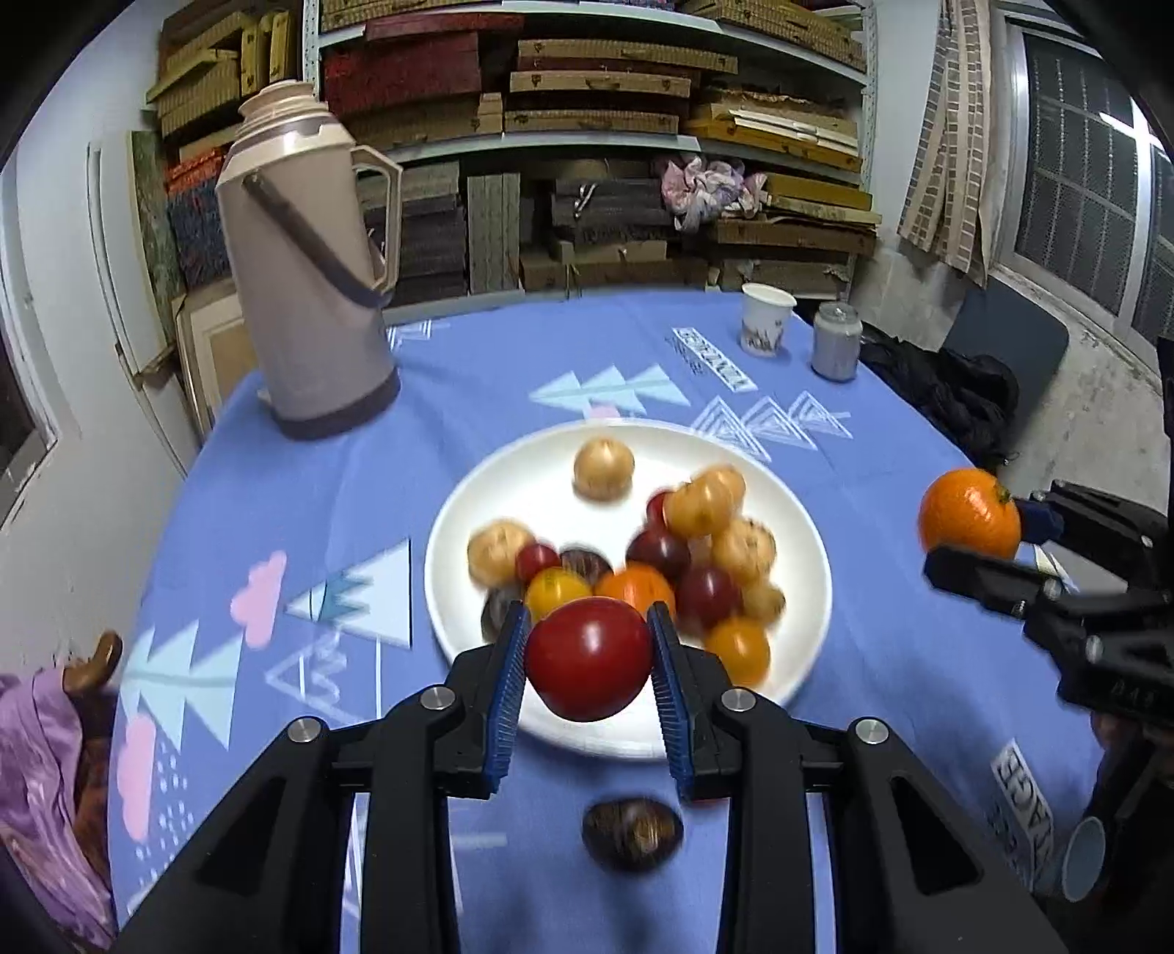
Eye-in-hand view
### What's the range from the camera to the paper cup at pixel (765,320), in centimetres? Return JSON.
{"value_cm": 51.3}

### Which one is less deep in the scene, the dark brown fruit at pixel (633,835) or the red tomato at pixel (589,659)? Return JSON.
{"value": "red tomato"}

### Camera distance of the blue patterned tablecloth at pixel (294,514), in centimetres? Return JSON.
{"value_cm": 33.9}

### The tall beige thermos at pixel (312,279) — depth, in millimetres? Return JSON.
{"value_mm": 318}

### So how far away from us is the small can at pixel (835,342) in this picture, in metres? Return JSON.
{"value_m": 0.474}

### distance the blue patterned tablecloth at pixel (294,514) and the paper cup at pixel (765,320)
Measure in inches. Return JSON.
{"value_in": 22.5}

